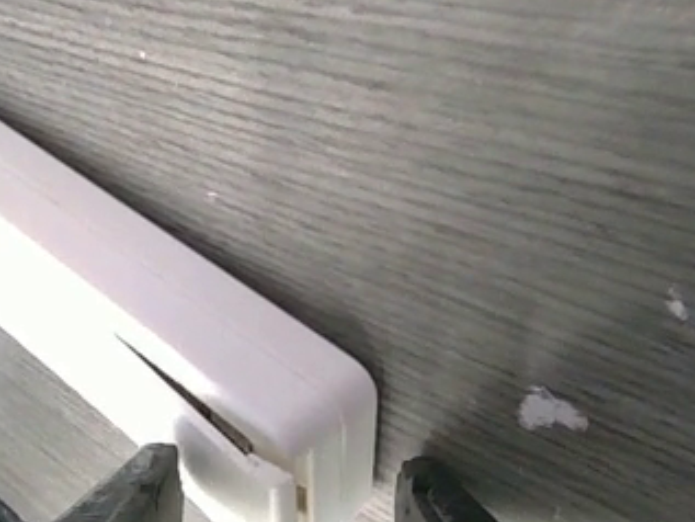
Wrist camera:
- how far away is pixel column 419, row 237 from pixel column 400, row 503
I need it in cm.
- approx 3.7cm
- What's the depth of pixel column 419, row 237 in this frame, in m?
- Somewhere near 0.123m.
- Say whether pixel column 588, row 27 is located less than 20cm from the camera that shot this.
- Yes
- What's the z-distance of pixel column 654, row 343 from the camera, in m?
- 0.104m from the camera.
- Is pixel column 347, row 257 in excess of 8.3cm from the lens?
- Yes
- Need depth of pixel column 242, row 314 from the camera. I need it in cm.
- Roughly 14.8cm from the viewpoint.
